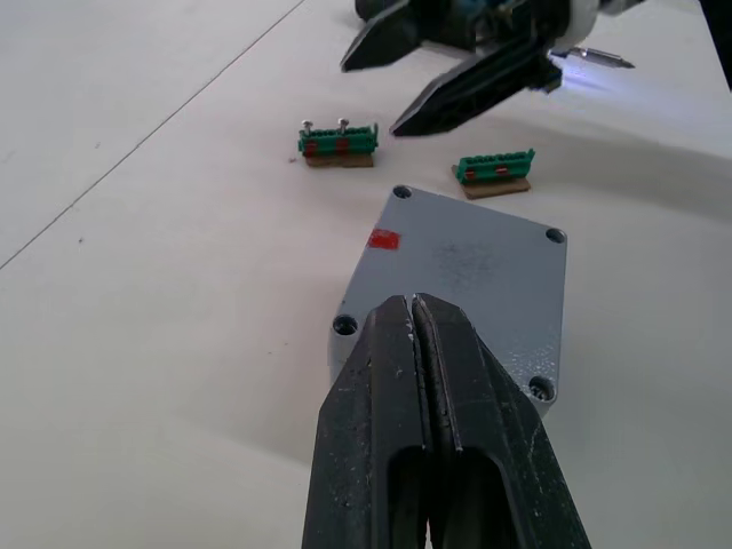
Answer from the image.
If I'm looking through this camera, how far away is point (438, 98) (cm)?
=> 19.5 centimetres
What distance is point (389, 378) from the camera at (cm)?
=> 6.4 centimetres
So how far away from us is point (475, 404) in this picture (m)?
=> 0.061 metres
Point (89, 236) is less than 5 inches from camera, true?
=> no
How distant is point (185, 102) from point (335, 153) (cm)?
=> 10.4 centimetres
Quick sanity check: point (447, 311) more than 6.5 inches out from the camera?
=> no
